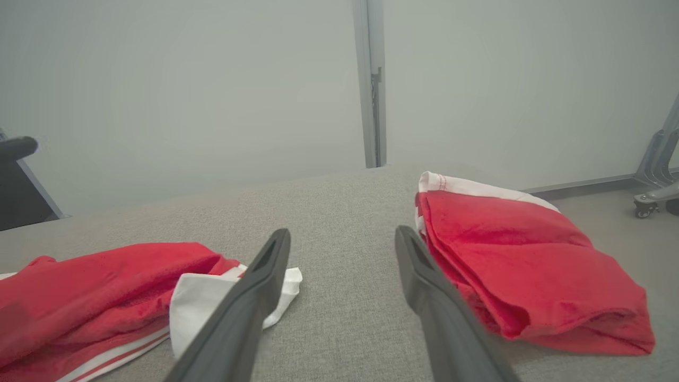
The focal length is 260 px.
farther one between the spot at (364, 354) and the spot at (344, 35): The spot at (344, 35).
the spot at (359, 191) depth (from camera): 39 centimetres.
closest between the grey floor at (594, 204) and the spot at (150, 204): The spot at (150, 204).
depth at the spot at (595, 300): 15 centimetres.
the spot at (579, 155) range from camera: 83 centimetres.
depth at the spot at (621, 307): 14 centimetres.
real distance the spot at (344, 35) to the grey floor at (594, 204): 106 centimetres.
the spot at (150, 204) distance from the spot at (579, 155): 119 centimetres.
